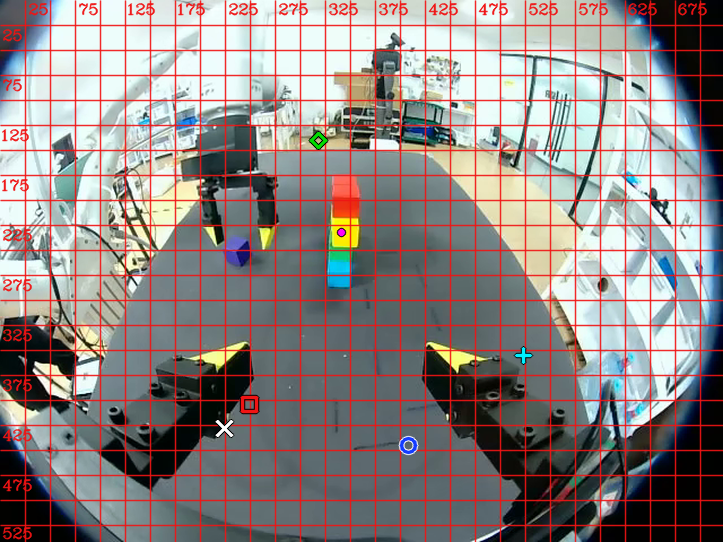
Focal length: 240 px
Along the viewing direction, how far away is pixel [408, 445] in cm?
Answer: 17.1 centimeters
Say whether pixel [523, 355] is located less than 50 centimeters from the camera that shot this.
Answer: Yes
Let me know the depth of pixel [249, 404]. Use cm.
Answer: 19.5 centimeters
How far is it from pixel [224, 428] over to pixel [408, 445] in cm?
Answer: 18.0 centimeters
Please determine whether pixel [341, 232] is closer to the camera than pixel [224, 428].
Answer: No
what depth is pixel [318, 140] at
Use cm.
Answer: 353.8 centimeters
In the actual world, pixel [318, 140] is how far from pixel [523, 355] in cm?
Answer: 399.4 centimeters
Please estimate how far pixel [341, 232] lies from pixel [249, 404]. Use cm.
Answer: 21.4 centimeters
